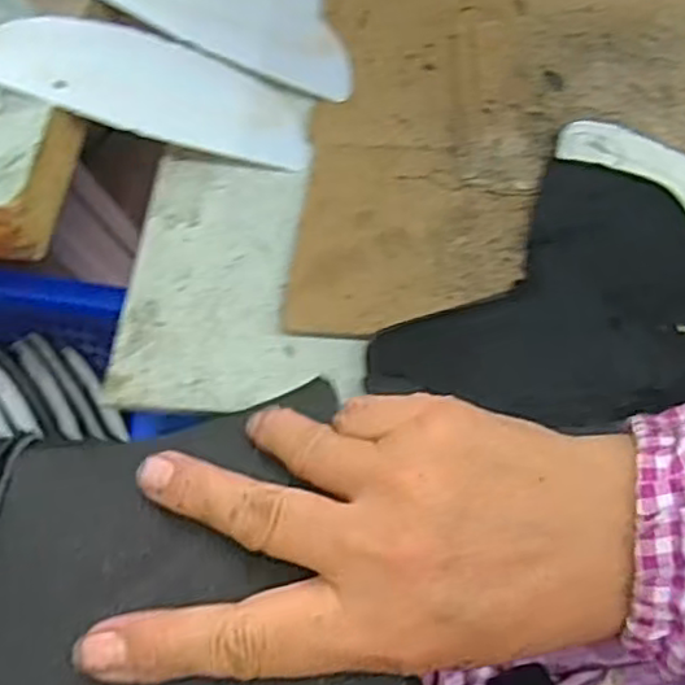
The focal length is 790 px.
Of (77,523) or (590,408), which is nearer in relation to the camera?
(77,523)

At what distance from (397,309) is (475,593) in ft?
0.827

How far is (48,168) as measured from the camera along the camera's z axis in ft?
1.620

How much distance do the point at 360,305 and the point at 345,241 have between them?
0.142 ft

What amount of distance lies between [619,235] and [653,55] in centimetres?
15.1

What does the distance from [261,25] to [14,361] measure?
32.7 centimetres

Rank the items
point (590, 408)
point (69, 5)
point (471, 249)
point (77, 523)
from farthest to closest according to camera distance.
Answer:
1. point (69, 5)
2. point (471, 249)
3. point (590, 408)
4. point (77, 523)

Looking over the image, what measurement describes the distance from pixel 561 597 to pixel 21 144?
40.6 cm

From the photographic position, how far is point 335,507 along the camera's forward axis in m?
0.241

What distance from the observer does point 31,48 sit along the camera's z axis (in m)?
0.494

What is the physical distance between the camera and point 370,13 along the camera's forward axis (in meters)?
0.540

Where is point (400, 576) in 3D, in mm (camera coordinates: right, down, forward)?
(17, 62, 224)

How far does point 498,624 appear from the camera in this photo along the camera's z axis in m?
0.229

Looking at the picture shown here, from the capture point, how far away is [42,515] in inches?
10.97

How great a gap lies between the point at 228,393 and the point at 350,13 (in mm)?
278

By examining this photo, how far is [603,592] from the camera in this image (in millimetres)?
237

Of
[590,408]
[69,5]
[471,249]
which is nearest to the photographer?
[590,408]

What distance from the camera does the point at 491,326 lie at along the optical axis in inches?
17.44

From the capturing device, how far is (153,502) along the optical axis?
276 mm

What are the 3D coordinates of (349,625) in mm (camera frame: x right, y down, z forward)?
(4, 76, 230)

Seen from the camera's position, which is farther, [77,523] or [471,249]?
[471,249]

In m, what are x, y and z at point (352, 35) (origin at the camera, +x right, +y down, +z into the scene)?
(0.008, -0.217, 0.536)
